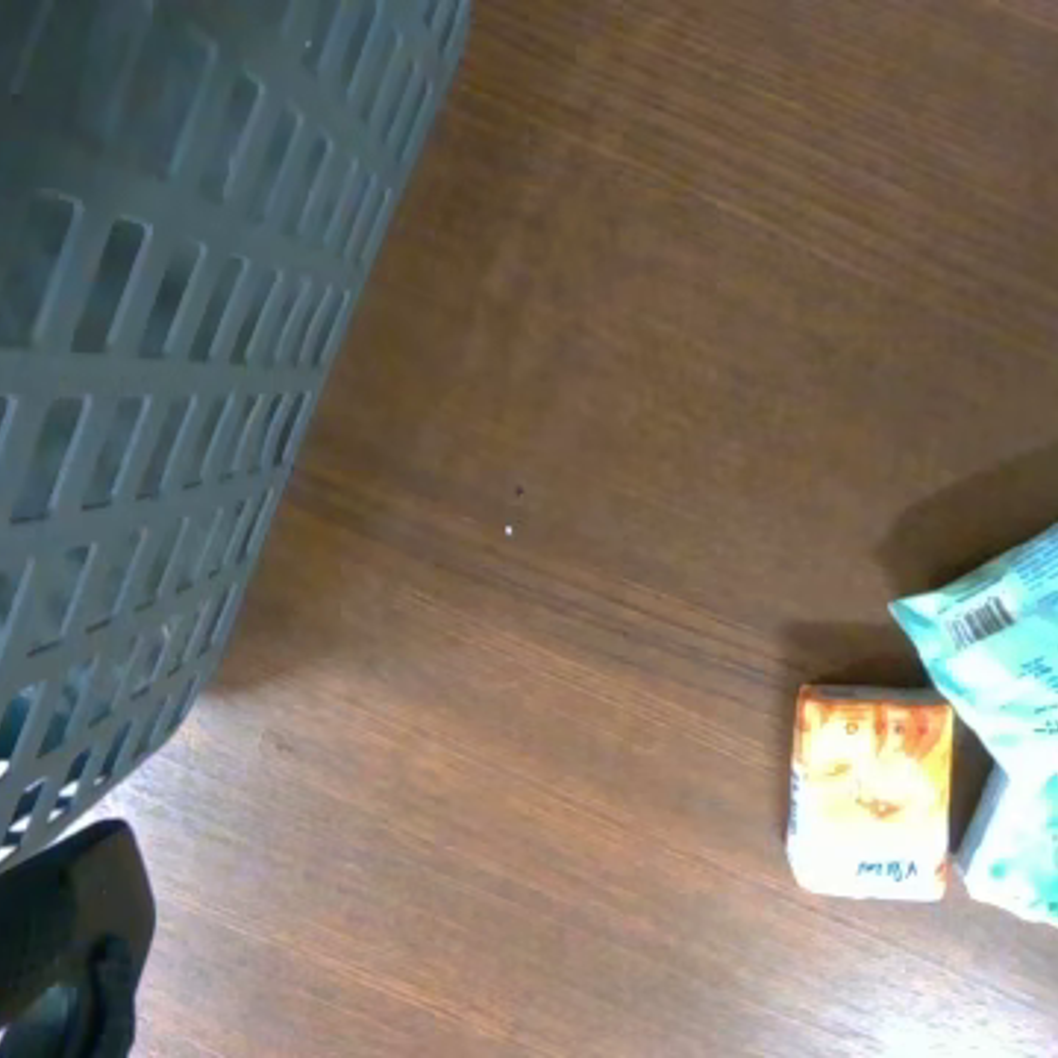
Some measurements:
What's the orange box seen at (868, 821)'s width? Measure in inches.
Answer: Around 2.2 inches
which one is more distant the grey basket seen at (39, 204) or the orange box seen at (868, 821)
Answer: The orange box
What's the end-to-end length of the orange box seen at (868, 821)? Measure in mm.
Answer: Around 78 millimetres
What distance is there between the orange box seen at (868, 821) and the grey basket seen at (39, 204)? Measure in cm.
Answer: Around 30.9 centimetres
